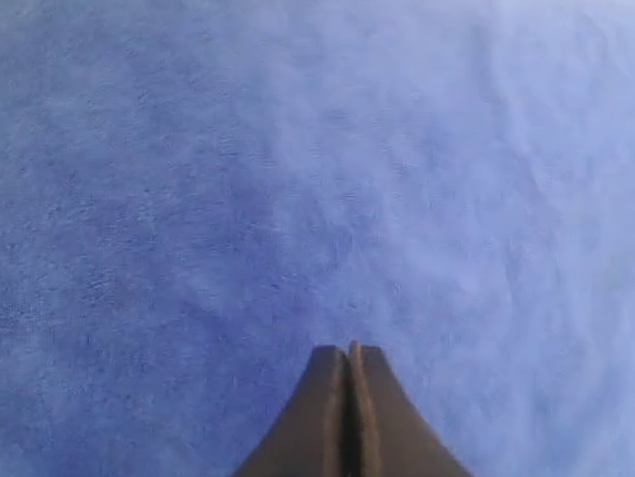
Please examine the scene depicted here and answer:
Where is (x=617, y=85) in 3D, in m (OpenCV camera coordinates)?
(0.157, -0.080, 0.322)

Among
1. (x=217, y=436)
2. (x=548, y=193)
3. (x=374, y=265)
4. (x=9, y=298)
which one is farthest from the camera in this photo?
(x=548, y=193)

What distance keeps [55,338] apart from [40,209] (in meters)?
0.033

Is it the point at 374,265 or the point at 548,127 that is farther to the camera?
the point at 548,127

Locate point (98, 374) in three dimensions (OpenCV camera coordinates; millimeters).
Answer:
(-57, 36, 168)

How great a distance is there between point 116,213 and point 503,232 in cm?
16.2

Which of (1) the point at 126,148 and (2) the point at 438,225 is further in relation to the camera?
(2) the point at 438,225

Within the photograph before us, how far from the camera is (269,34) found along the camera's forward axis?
0.680 feet

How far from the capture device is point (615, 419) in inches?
11.59

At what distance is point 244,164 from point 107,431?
0.282ft

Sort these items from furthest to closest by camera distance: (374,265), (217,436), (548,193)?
(548,193)
(374,265)
(217,436)

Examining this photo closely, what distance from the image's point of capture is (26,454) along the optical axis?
0.157m

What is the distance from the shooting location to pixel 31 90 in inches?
6.48

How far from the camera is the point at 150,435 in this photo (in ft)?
0.571

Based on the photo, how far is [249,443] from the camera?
19.0cm

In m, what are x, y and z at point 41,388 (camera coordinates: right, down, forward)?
(-0.069, 0.037, 0.161)

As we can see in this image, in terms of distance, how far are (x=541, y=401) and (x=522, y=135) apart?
0.379 feet

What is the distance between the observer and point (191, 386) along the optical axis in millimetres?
182

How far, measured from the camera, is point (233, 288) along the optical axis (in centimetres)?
19.2

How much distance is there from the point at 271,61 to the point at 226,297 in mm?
79

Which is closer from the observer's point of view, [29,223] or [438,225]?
[29,223]

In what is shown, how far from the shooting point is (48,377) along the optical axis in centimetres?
16.2

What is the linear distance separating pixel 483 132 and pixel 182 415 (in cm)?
16.6
